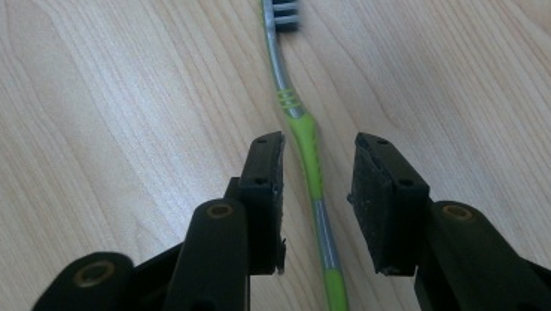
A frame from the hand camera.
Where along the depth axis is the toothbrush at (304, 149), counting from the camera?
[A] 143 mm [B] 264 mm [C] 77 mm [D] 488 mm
A
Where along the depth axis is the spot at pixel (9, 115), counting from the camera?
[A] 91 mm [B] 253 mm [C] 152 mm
C
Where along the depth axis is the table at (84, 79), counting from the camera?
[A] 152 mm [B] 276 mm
A
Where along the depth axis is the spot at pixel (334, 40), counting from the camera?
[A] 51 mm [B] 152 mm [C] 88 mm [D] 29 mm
B
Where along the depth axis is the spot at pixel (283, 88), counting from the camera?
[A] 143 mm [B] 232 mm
A
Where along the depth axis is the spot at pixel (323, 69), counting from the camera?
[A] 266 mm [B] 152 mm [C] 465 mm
B
